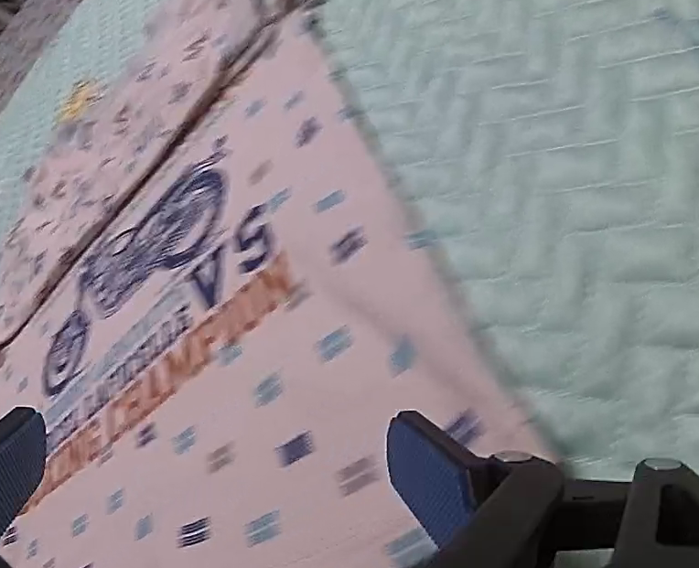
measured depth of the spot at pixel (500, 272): 0.209 m
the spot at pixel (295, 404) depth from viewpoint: 0.245 m
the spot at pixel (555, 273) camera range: 0.194 m
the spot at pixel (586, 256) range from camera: 0.189 m
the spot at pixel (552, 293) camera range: 0.192 m
